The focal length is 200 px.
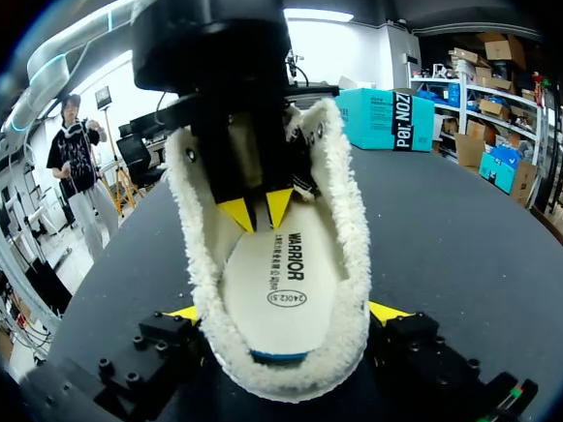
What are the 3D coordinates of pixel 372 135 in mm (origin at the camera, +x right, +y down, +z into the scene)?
(201, -172, 403)

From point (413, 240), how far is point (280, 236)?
0.378 feet

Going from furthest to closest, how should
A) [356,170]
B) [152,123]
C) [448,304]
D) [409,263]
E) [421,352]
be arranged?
[152,123]
[356,170]
[409,263]
[448,304]
[421,352]

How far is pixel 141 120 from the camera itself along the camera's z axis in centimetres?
221.4

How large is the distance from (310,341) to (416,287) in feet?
0.304

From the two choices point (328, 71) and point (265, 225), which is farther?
point (328, 71)

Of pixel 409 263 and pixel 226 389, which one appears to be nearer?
pixel 226 389

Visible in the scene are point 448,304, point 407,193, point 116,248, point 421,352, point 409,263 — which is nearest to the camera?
point 421,352

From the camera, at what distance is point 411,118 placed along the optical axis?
379mm

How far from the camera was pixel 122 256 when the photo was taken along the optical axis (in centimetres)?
16.8

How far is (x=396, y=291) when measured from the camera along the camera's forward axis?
0.354ft

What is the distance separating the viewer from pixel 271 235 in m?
0.136

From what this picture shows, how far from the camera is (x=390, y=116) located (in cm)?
37.8

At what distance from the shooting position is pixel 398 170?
298 millimetres

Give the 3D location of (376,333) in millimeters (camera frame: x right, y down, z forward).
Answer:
(39, 50, 67)

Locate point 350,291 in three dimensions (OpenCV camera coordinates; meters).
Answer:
(0.024, 0.028, 0.064)

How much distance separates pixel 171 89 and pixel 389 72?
3.987 meters

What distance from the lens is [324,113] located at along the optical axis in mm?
100

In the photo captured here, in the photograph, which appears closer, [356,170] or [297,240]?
[297,240]

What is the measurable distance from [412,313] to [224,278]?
4.35 inches

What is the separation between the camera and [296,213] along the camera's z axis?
15.4 cm

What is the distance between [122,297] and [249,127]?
0.169 metres

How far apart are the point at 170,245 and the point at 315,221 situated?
0.142 meters
